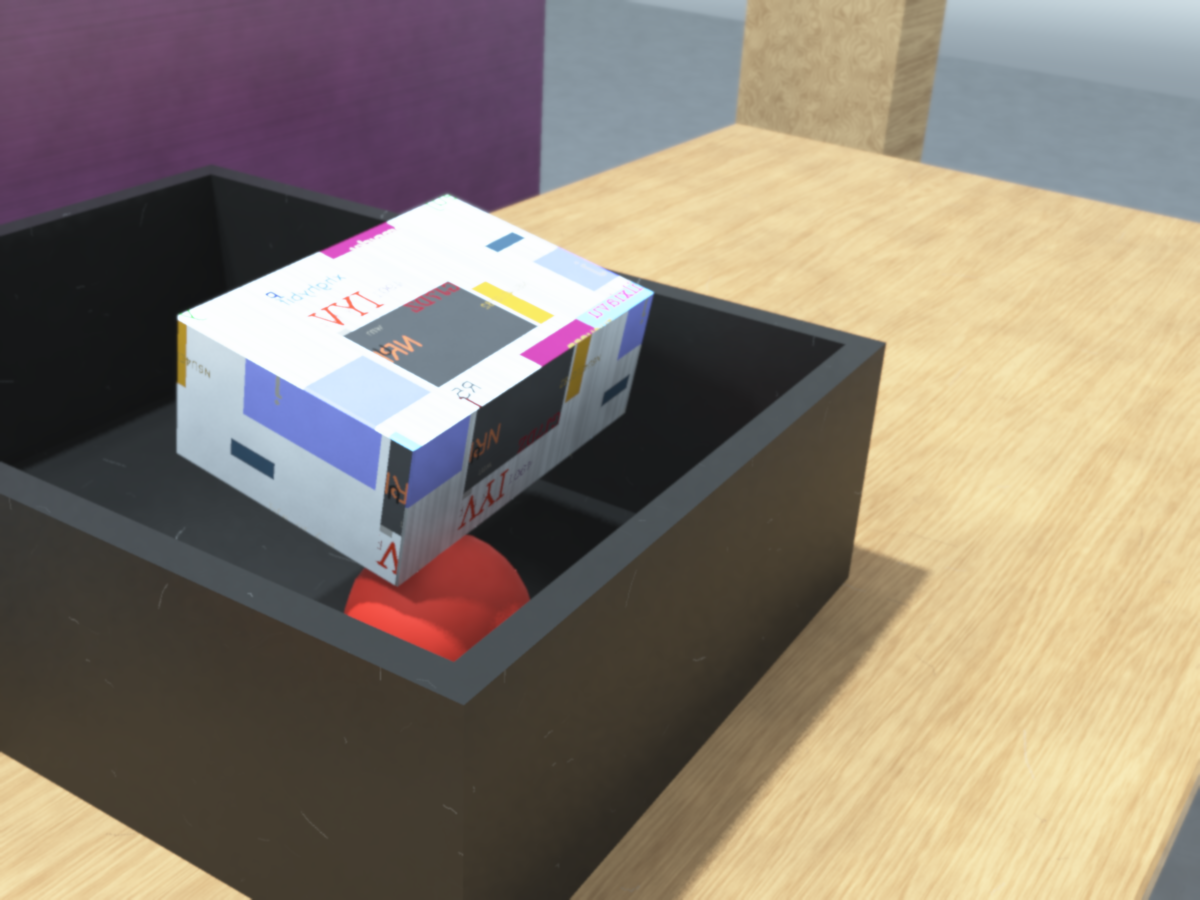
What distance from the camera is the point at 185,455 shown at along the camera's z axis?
514 mm

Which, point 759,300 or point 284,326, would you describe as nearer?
point 284,326

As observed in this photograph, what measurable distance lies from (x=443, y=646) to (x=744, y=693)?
13.6 cm

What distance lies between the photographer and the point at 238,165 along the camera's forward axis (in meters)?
1.187

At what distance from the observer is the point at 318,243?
0.720 meters

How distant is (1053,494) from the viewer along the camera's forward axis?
71.9cm

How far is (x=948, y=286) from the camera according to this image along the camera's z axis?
0.991m

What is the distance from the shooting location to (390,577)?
0.479 m

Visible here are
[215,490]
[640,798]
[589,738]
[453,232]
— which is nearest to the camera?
[589,738]

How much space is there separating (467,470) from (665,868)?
0.508 ft

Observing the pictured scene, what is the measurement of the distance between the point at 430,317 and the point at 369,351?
3.6 centimetres

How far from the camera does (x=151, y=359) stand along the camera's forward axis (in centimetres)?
74.5

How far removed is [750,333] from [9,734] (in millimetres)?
338

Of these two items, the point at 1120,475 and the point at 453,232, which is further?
the point at 1120,475

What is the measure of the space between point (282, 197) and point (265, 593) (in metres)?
0.380

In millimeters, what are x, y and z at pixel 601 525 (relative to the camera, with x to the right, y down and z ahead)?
(1, 37, 662)

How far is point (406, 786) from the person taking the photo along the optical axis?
1.241ft

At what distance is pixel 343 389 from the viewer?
46.5 cm

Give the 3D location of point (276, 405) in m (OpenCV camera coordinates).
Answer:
(-0.113, -0.015, 0.473)

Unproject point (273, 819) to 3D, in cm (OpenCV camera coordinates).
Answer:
(-10.1, 11.4, 42.1)

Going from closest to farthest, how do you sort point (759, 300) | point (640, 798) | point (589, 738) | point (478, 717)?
point (478, 717), point (589, 738), point (640, 798), point (759, 300)

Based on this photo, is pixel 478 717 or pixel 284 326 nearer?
pixel 478 717

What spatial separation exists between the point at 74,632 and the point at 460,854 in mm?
157
